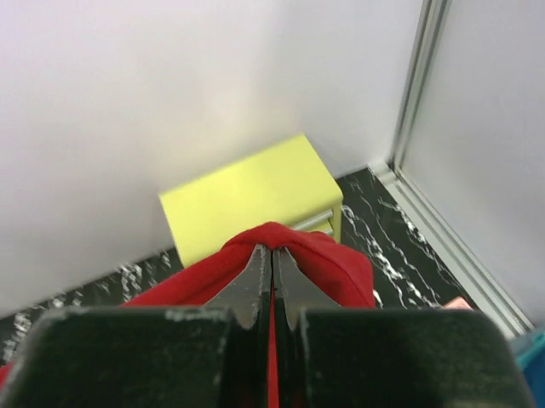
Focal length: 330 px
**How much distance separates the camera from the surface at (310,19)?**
458 millimeters

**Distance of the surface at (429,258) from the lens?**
649 millimeters

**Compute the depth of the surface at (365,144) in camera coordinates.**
732 millimeters

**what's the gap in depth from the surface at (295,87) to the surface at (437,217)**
185 millimeters

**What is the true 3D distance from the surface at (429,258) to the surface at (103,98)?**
618 millimeters

